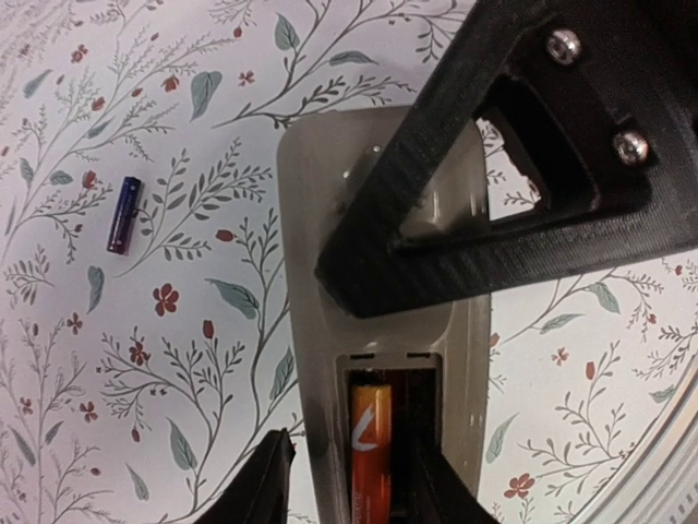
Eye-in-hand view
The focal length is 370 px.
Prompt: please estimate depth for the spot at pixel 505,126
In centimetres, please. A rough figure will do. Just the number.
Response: 9

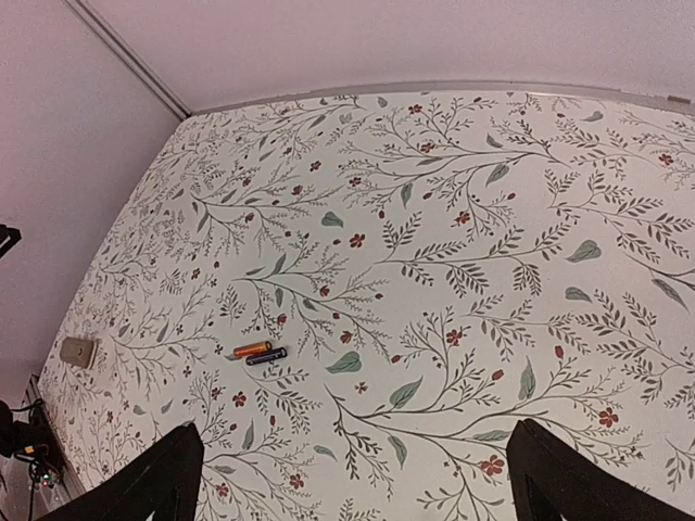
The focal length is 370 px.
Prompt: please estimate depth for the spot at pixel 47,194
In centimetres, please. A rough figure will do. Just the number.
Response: 59

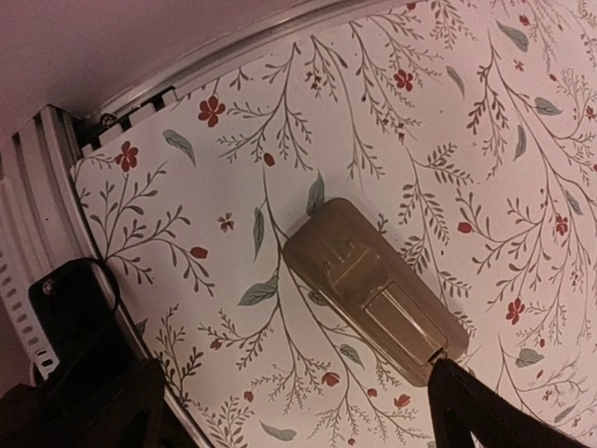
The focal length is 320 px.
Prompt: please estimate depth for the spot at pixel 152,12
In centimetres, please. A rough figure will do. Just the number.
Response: 15

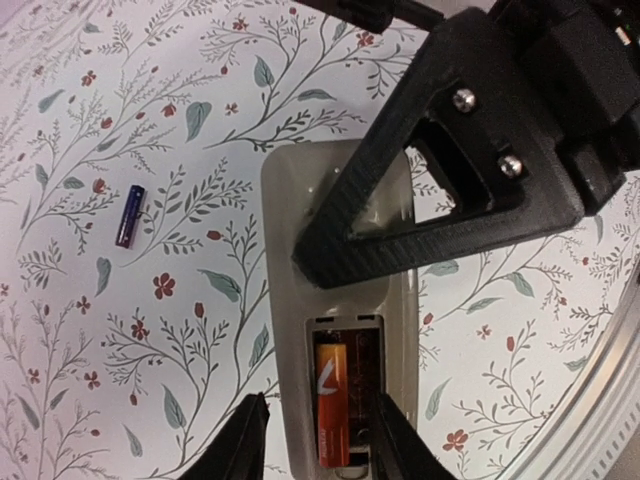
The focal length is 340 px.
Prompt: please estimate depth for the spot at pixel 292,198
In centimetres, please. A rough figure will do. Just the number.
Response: 10

